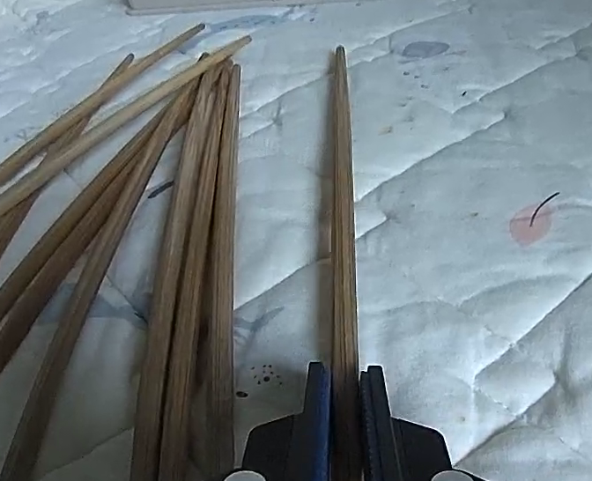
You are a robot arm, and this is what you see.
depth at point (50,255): 18.6 cm
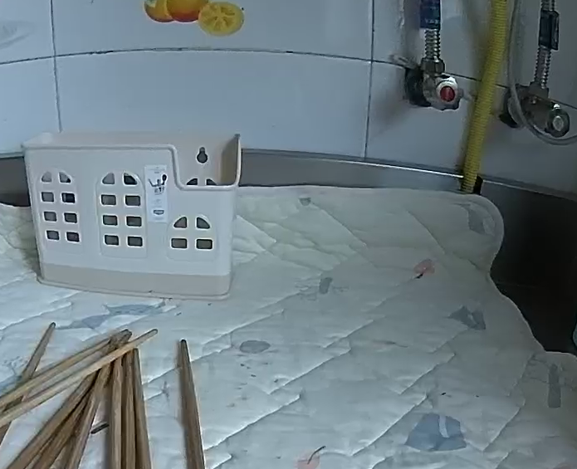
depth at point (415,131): 55.2 cm
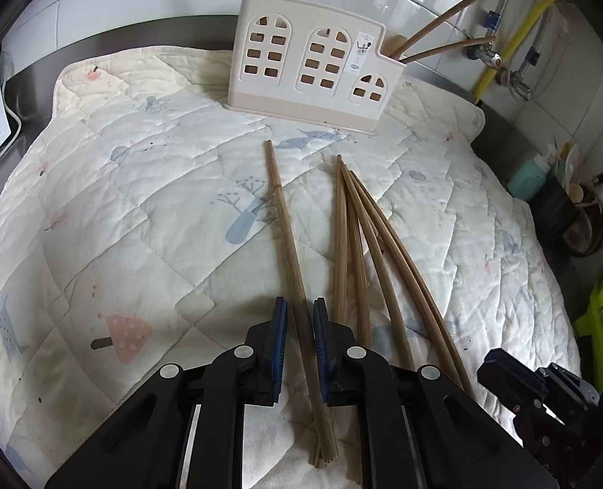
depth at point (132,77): 21.0 cm
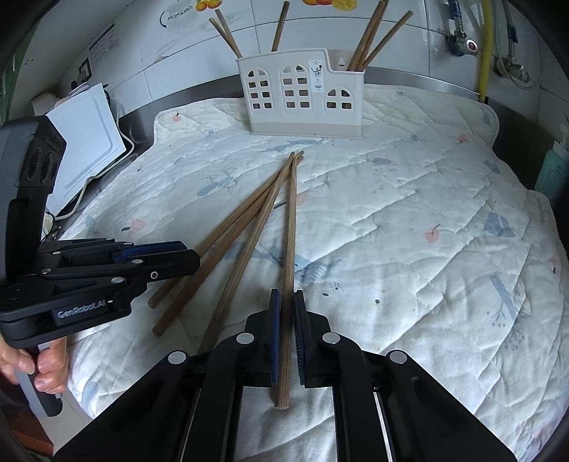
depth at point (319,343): 7.7 cm
